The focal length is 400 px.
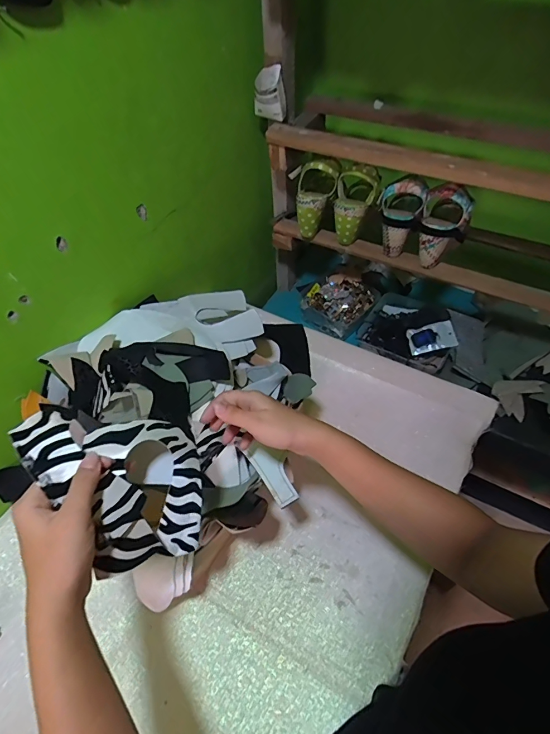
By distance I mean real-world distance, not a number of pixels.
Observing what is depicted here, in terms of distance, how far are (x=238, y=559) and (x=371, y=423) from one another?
1.051 feet

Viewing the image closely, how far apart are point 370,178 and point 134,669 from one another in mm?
852

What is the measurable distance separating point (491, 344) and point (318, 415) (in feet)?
1.567

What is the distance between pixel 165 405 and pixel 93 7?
486mm

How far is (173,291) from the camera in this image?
791 mm

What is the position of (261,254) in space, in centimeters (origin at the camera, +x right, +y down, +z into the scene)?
(-3.6, -30.0, 107.1)

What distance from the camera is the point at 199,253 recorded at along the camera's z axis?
0.839 m

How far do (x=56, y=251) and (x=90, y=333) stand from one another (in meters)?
0.140

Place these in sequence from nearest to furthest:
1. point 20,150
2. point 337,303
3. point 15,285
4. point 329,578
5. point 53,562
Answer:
point 53,562 < point 20,150 < point 15,285 < point 329,578 < point 337,303

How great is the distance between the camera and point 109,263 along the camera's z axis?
0.638 m

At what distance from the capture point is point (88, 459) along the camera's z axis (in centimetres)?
32.6

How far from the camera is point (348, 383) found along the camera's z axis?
0.762 meters

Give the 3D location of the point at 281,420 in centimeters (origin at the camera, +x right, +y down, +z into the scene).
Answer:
(0.6, 5.4, 40.5)

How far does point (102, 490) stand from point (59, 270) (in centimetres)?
36.9

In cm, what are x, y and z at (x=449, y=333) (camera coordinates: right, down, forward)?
(39.2, -7.4, 90.0)

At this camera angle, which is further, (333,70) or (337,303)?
(333,70)

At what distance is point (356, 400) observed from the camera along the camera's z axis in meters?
0.741

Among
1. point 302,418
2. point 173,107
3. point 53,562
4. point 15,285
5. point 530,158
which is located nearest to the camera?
point 53,562

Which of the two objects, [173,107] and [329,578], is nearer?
[329,578]

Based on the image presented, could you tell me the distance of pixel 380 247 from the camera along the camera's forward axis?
2.690 ft

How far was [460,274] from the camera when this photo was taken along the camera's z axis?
76.6 centimetres

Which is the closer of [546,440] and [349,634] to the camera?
[349,634]

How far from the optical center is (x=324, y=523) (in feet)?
2.010
